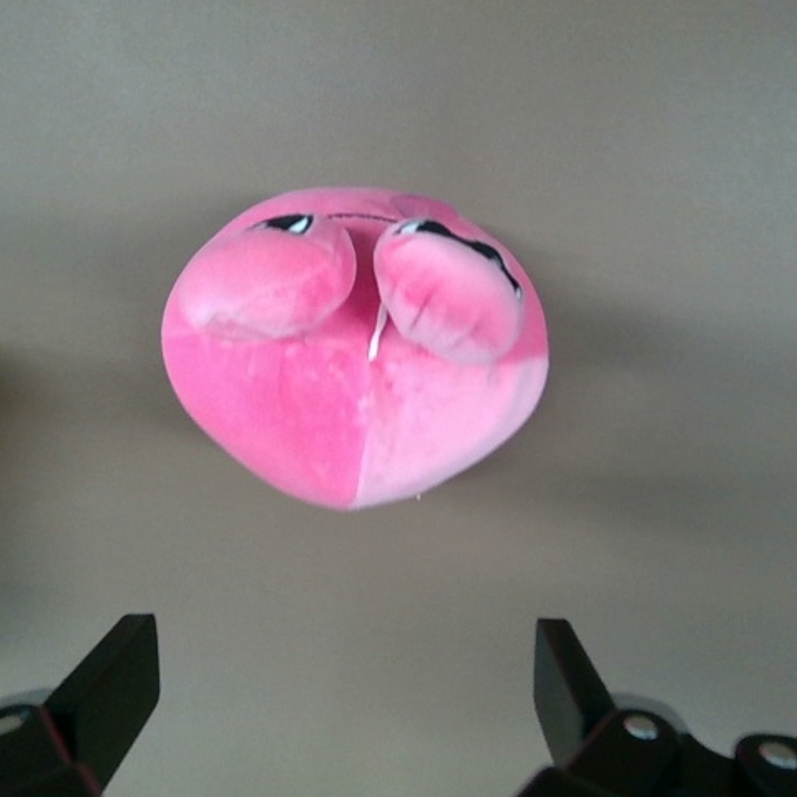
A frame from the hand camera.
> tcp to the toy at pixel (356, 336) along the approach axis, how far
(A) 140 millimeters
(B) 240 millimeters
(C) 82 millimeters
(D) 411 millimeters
(C) 82 millimeters
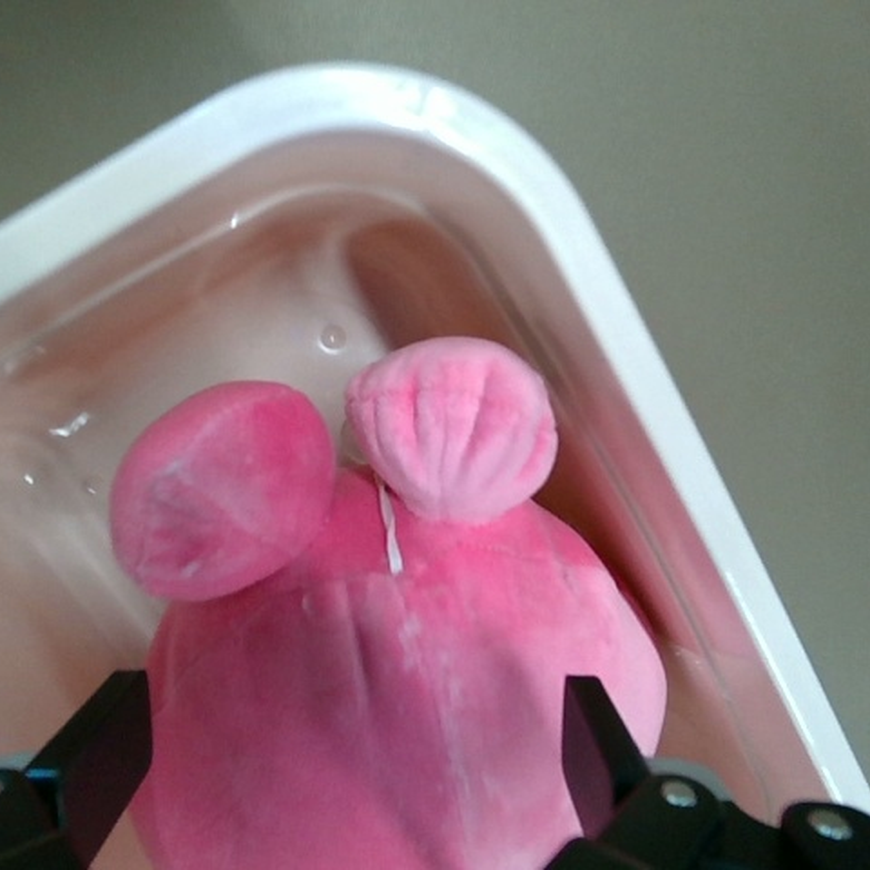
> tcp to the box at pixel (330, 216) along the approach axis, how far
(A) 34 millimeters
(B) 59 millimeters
(B) 59 millimeters
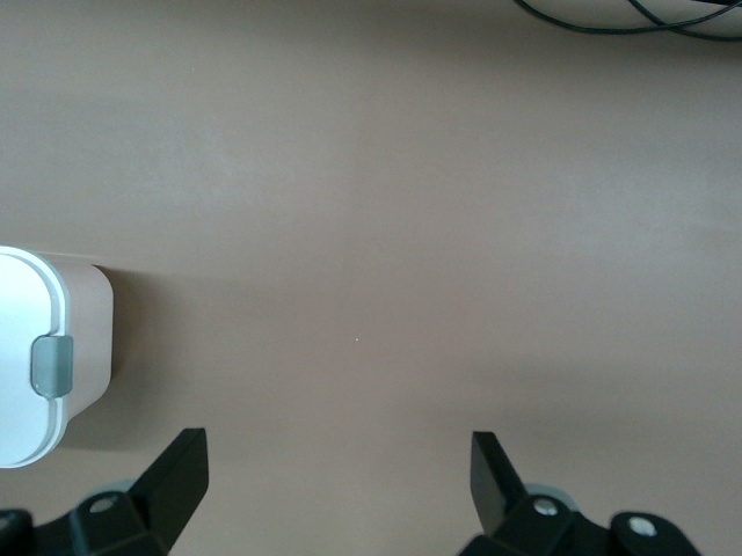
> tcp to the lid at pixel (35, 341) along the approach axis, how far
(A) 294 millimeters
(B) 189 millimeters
(A) 294 millimeters
